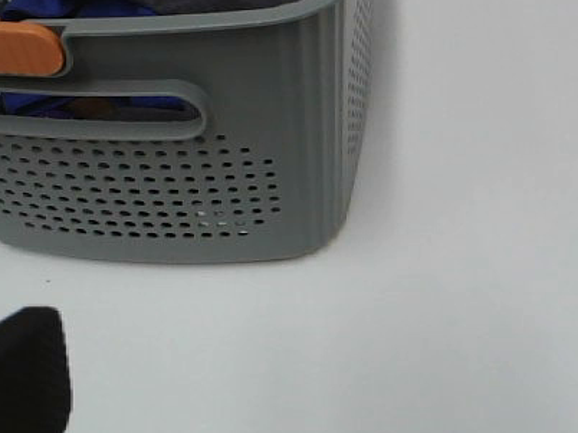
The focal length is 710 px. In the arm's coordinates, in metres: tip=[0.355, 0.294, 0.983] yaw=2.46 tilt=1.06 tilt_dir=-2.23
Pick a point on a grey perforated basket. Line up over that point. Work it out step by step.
Grey perforated basket: pixel (179, 170)
Spot straight below the gripper: below the picture
Error right in the picture ≈ -0.088 m
Error up in the picture ≈ 0.176 m
Picture right, in the arm's axes = (cos(yaw), sin(yaw)) = (cos(2.46), sin(2.46)) = (-0.777, 0.630)
Picture up, in the arm's axes = (-sin(yaw), cos(yaw)) = (-0.630, -0.777)
Move = error right * picture right + error up * picture up = -0.088 * (-0.777, 0.630) + 0.176 * (-0.630, -0.777) = (-0.043, -0.192) m
Goal = tip + move = (0.355, 0.294) + (-0.043, -0.192) = (0.312, 0.102) m
Distance to move = sqrt((-0.043)^2 + (-0.192)^2) = 0.197 m
Lined up before the move (within 0.02 m)? 0.197 >= 0.02, so no
